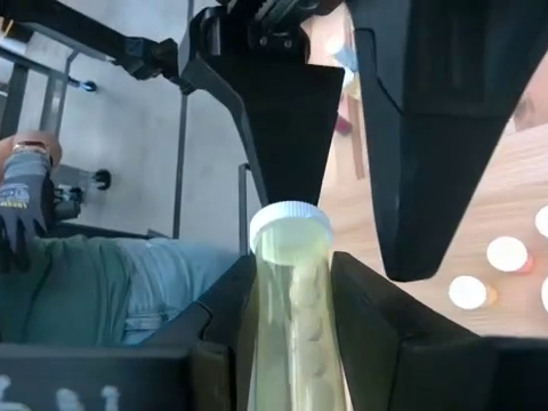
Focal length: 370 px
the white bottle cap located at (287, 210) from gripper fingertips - 0.017 metres
